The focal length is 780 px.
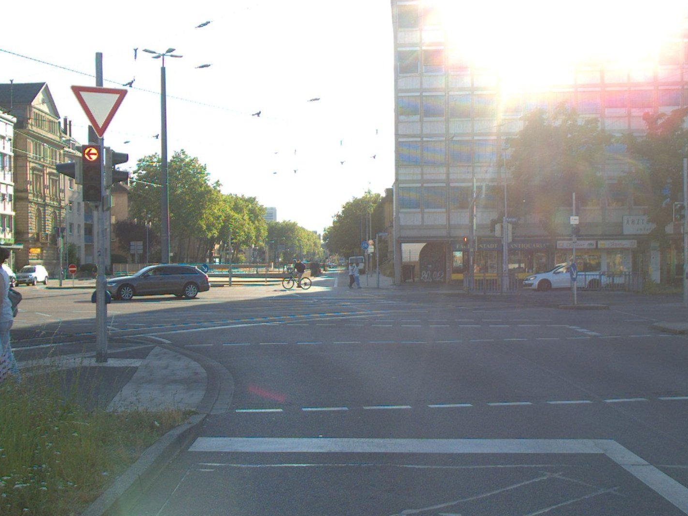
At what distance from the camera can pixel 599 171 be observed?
5432cm

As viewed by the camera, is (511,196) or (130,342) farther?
(511,196)

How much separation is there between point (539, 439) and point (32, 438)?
13.6 feet

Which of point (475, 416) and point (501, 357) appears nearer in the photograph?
point (475, 416)

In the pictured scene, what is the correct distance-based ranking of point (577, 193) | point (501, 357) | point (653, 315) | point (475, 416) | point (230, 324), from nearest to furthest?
point (475, 416)
point (501, 357)
point (230, 324)
point (653, 315)
point (577, 193)

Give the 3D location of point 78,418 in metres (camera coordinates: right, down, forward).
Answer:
(-2.14, 1.23, 6.29)

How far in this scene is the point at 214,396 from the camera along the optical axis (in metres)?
8.81

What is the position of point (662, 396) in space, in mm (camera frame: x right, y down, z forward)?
(3674, 1521, 8958)

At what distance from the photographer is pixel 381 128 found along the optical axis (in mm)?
28930

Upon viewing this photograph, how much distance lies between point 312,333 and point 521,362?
5.77 m

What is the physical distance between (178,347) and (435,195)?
139 ft

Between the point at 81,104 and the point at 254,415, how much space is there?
6.06 m

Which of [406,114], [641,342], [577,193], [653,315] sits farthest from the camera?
[406,114]

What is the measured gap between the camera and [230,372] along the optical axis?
11.0m

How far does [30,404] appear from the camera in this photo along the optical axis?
571 cm

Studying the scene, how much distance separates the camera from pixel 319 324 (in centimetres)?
1917

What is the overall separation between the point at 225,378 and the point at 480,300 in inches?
799

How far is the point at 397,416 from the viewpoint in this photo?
7810 millimetres

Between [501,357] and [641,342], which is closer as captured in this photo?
[501,357]

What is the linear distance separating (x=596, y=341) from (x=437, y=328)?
397 centimetres

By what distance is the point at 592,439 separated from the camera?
22.3ft

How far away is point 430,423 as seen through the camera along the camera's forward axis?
7.45m

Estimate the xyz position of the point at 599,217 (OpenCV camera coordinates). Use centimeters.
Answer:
(1782, -271, 5426)
